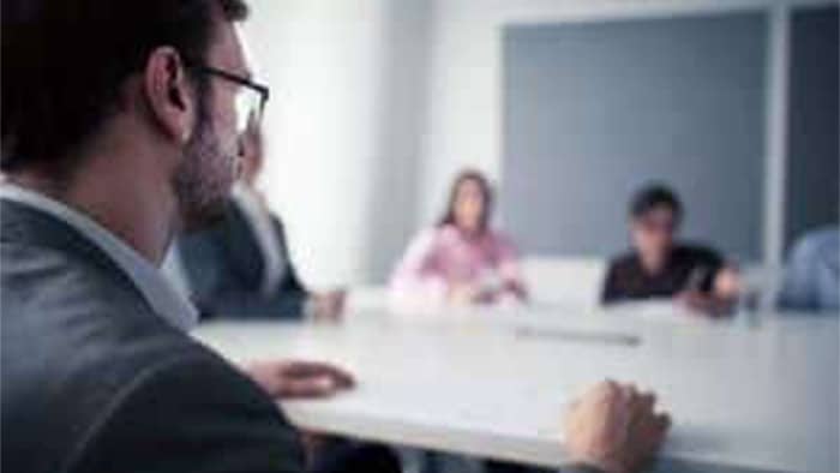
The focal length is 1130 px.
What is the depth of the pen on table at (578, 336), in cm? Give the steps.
Endpoints: (515, 330), (641, 340)
Physical span ~ 23.8 cm
Span in pixels = sqrt((641 - 515)**2 + (340 - 330)**2) = 126 px
Depth = focal length * physical span / span in pixels = 1130 * 23.8 / 126 = 213.4 cm
